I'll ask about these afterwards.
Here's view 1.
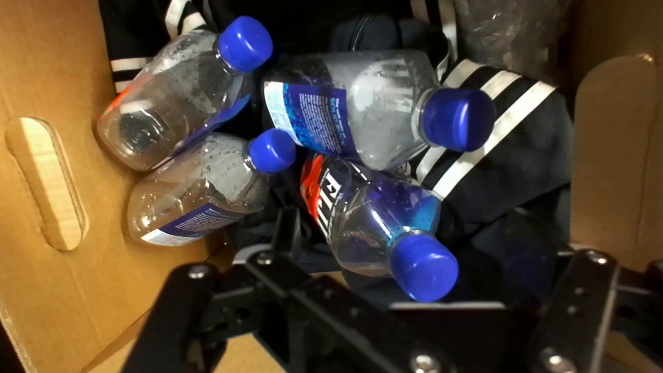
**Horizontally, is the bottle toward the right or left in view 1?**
Left

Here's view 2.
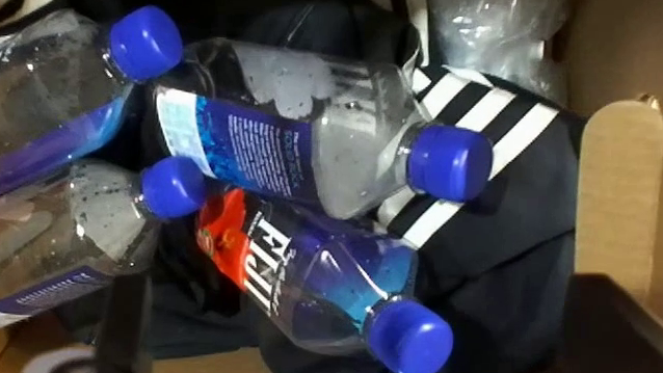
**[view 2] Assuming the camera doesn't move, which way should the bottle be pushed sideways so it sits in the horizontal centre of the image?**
Right

